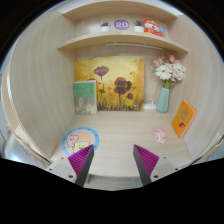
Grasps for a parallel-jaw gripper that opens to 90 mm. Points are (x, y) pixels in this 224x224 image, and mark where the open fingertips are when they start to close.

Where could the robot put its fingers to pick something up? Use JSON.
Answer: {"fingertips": [[152, 136], [167, 138]]}

